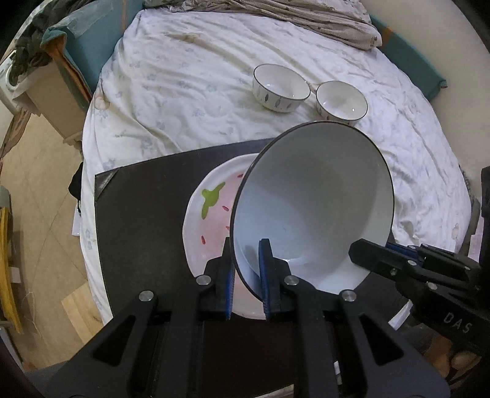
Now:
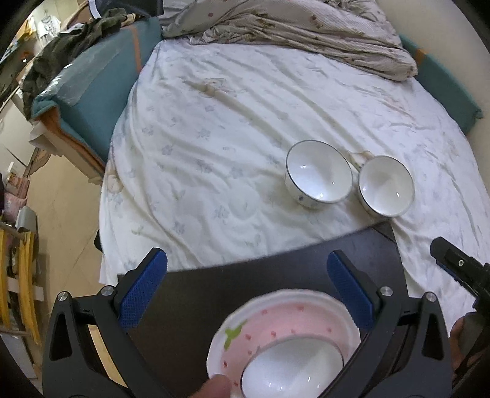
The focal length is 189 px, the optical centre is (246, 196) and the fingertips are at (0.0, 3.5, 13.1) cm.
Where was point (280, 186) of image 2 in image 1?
[249, 97]
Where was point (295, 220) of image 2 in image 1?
[263, 117]
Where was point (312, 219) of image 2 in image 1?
[277, 119]
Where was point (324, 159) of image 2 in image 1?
[285, 79]
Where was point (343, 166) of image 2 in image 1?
[301, 83]
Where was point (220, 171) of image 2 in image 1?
[198, 87]
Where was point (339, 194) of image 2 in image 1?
[299, 99]
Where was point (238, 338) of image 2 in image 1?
[215, 205]
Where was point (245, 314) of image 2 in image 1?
[221, 175]
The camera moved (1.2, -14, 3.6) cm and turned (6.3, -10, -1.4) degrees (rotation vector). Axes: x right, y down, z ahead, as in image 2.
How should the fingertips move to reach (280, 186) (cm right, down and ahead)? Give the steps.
In image 1: (249, 97)
Lens distortion: too large to triangulate
Estimated depth ≈ 31.1 cm
Right of the camera = (x - centre x) × depth / focal length = (280 - 246) × 31.1 / 189 = 5.6 cm
Down from the camera = (y - centre y) × depth / focal length = (186 - 196) × 31.1 / 189 = -1.6 cm
Offset = (right, down, depth) - fingertips = (5.6, -1.6, 31.1) - (0.0, 3.5, 13.1) = (5.6, -5.1, 18.0) cm
Between the fingers? no
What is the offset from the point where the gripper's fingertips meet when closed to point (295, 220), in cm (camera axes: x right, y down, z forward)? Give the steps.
In image 1: (263, 117)
Lens distortion: too large to triangulate
Estimated depth ≈ 28.6 cm
Right of the camera ≈ 7.7 cm
Down from the camera ≈ 3.7 cm
Offset = (right, down, depth) - fingertips = (7.7, 3.7, 28.6) - (0.0, 3.5, 13.1) = (7.7, 0.2, 15.5) cm
Between the fingers? no
